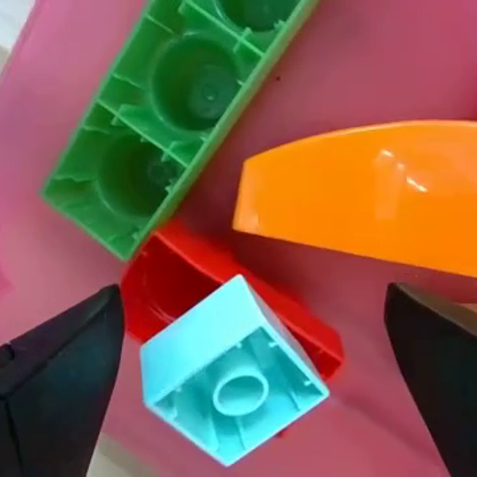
Which of the image's two halves, left or right, should you print if you want the part of the pink tray @ column 1, row 158 out of the print?
A) left
B) right
B) right
Seen from the camera, which direction should I sweep my arm to get from the long green block @ column 174, row 113 over to the curved orange block @ column 439, row 199: left or right?
A) left
B) right
B) right
If a spotlight sweeping sideways lit the curved orange block @ column 439, row 199 first and then the light-blue block @ column 233, row 371, which way was it moving, right or left?
A) left
B) right
A) left
If you pan a magnifier downward starting at the photo's top edge, which of the curved orange block @ column 439, row 199 or the red block @ column 167, row 286 does it pass over first?
A) the red block
B) the curved orange block
B) the curved orange block
Trimming the image upward from its lower edge, which of the curved orange block @ column 439, row 199 or the long green block @ column 174, row 113 is the last to be trimmed off?
A) the long green block
B) the curved orange block
A) the long green block
If this photo were printed and then turned round through a full circle, which side would the pink tray @ column 1, row 158 be on, left or right?
A) right
B) left
B) left
